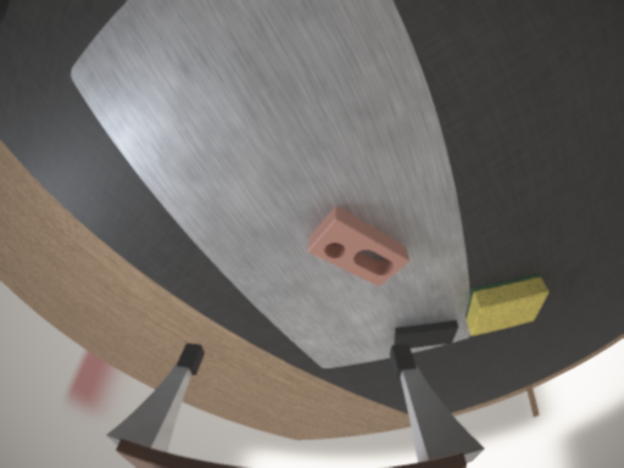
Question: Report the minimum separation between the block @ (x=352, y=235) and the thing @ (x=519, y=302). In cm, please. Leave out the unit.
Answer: 13.1

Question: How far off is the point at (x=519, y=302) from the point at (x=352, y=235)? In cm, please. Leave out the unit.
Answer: 25.1

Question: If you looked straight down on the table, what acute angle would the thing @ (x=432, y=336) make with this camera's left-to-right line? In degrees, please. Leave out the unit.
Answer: 11

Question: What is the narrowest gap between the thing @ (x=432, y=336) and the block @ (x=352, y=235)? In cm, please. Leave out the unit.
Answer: 12.9

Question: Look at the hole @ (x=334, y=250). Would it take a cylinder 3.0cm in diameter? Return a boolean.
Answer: false

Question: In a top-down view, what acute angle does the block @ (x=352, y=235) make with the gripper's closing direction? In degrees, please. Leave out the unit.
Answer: 34

